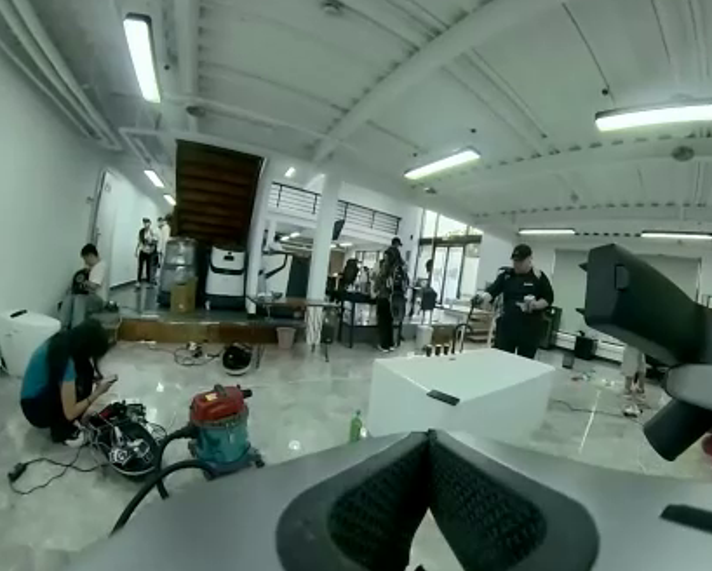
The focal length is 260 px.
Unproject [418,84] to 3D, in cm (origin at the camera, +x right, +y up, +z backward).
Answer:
(45.3, 179.5, -201.1)

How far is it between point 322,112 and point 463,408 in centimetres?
310.1

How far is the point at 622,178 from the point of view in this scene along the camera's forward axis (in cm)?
218.4

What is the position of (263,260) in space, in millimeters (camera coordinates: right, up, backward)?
(-1405, 386, -4099)

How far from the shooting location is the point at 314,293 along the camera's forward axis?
401.4cm

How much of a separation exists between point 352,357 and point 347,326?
0.80 metres

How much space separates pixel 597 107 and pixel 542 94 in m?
0.52

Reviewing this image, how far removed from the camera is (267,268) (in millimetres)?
4104

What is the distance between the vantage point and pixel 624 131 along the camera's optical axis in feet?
4.90

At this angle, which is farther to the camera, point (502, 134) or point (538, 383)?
point (502, 134)

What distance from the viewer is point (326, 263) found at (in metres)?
4.07

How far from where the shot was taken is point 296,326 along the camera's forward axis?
3.84m

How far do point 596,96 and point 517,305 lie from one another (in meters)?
2.04

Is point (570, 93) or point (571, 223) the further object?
point (571, 223)

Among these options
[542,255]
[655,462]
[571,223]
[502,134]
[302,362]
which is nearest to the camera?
[655,462]

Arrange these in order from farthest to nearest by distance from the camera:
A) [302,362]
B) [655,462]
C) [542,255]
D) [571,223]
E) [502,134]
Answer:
[542,255]
[571,223]
[302,362]
[502,134]
[655,462]

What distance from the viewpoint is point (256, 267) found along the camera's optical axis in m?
4.06

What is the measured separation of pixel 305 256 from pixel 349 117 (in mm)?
2201

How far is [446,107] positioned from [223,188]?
11.172 feet

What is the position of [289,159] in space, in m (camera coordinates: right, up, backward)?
(-0.952, 1.716, -3.565)

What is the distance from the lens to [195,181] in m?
3.88

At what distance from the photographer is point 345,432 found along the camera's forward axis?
70.17 inches

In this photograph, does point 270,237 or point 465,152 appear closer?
point 465,152
